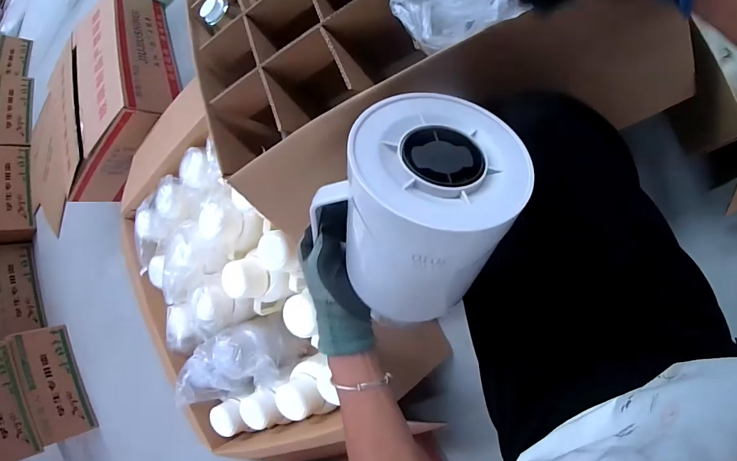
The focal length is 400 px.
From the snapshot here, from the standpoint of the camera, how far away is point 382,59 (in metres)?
0.53

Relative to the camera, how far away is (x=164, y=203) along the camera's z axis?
86.1cm

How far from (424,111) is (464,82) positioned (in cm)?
17.9

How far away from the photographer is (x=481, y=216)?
0.24 m

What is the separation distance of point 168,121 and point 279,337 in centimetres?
63.1

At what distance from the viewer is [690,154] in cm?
56.8

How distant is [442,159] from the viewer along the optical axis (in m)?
0.26

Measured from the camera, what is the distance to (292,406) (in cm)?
71.7

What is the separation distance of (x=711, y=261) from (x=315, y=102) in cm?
73.9

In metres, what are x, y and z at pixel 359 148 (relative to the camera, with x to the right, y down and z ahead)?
(-0.006, -0.053, 0.255)

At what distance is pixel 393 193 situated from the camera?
240 mm

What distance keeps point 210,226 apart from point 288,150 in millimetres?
389

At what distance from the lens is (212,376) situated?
2.644 feet

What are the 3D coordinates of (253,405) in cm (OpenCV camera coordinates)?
(-25.5, 37.9, 77.9)

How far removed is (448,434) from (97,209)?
1.88m

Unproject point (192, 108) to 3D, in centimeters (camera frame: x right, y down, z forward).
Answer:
(-42.8, -29.1, 85.9)

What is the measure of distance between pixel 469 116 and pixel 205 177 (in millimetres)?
654

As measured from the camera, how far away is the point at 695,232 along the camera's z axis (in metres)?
0.55
